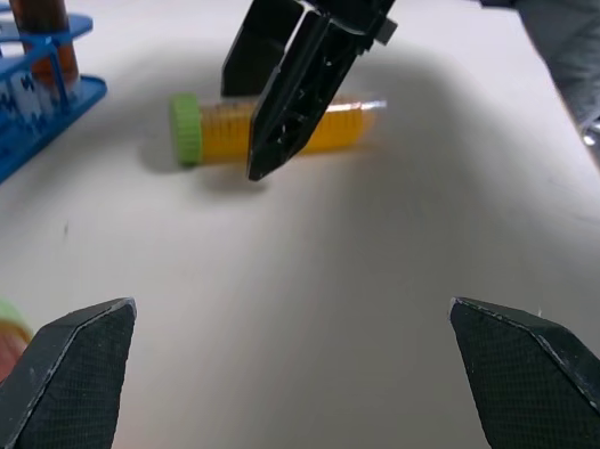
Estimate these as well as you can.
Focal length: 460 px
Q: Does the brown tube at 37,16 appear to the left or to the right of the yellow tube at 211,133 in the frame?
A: Left.
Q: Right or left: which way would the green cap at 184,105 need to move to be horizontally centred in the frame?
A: Right.
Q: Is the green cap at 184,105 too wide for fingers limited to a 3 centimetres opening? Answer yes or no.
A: No.
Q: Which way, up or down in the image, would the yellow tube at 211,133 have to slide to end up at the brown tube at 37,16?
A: Up.
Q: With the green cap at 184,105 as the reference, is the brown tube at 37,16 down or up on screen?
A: Up.
